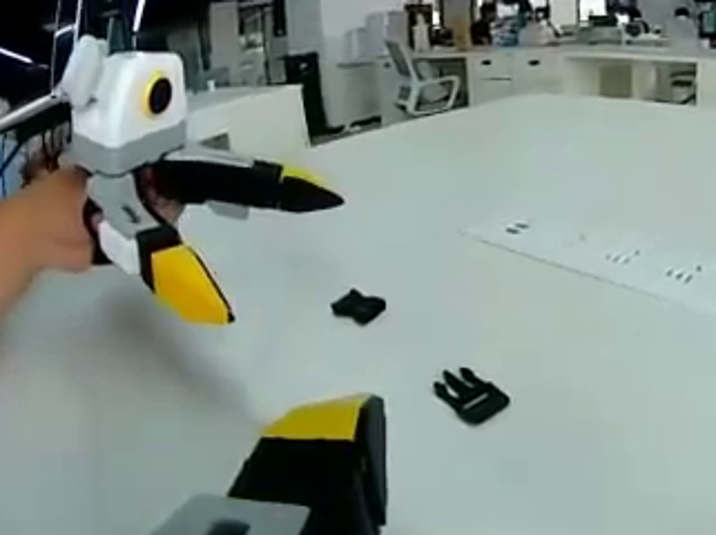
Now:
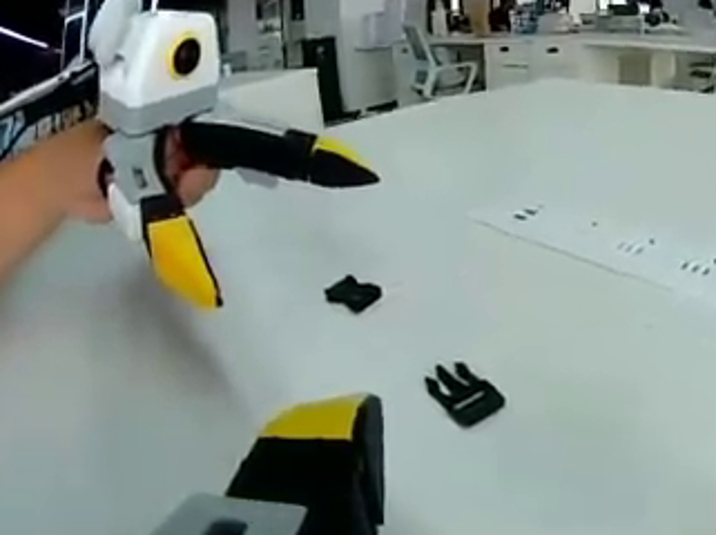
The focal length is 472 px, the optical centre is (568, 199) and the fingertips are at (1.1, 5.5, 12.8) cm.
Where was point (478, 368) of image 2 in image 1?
[482, 372]
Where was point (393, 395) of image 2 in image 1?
[395, 399]
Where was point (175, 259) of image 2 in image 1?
[180, 283]
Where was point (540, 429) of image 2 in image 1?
[542, 429]
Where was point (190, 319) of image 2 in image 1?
[199, 337]
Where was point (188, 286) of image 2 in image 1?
[197, 306]
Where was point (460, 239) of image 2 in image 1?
[455, 253]
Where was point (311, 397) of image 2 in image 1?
[314, 399]
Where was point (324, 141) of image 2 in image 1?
[292, 169]
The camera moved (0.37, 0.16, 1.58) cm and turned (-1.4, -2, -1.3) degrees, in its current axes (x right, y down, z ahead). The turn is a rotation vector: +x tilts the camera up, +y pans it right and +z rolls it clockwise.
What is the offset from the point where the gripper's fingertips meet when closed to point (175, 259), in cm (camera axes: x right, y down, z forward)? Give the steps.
Match in image 1: (180, 283)
Lens distortion: too large to triangulate
Depth by eye ≈ 14.3 cm
Right of the camera ≈ -16.2 cm
Down from the camera ≈ 2.5 cm
Offset = (right, down, depth) - fingertips = (-16.2, 2.5, 14.3) - (1.1, 5.5, 12.8) = (-17.3, -3.0, 1.5) cm
Would the fingertips close on that exact spot? no
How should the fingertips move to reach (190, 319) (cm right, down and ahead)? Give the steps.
Match in image 1: (199, 337)
Lens distortion: too large to triangulate
Depth by eye ≈ 19.5 cm
Right of the camera ≈ -21.2 cm
Down from the camera ≈ 6.7 cm
Offset = (right, down, depth) - fingertips = (-21.2, 6.7, 19.5) - (1.1, 5.5, 12.8) = (-22.3, 1.2, 6.7) cm
Would the fingertips close on that exact spot? no
